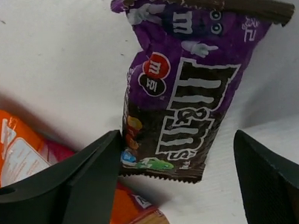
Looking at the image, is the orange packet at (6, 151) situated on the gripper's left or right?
left
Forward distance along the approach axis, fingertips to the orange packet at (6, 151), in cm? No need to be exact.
1
